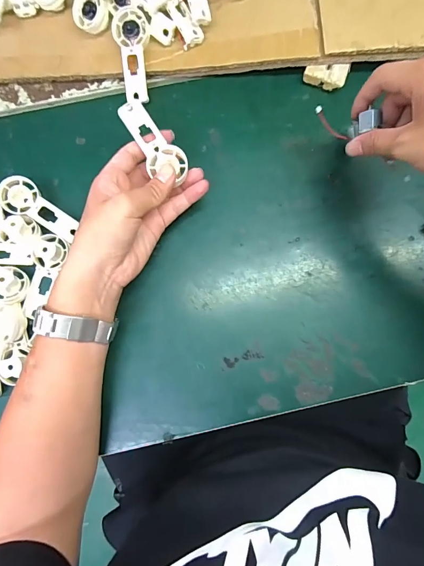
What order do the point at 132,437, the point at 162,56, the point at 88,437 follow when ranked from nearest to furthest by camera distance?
the point at 88,437, the point at 132,437, the point at 162,56

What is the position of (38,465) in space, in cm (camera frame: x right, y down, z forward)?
(-14.6, 15.4, 28.6)

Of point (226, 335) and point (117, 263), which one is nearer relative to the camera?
point (117, 263)

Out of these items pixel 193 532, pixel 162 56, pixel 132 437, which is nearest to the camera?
pixel 193 532

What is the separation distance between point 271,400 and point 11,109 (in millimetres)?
452

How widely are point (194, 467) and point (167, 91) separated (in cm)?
42.8

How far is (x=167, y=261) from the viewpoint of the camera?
1.226 feet

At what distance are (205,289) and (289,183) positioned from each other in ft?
0.515

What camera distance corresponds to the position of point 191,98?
1.334ft

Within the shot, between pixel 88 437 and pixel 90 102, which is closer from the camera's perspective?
pixel 88 437

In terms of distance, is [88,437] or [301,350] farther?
[301,350]

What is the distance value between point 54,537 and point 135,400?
12.8cm

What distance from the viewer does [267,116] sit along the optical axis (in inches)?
16.00

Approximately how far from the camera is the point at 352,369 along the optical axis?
36.9 centimetres

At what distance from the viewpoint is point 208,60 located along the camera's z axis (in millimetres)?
394

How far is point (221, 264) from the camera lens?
384 mm

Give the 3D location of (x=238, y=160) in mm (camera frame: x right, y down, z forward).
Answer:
(32, -143, 401)

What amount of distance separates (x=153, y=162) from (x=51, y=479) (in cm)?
30.2

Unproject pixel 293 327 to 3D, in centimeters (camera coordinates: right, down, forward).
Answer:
(9.1, 4.9, 37.6)

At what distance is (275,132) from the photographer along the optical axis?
40.5 centimetres

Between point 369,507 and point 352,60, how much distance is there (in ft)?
1.478

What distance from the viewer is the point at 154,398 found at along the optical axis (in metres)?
0.363

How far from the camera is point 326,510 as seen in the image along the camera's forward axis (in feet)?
0.908
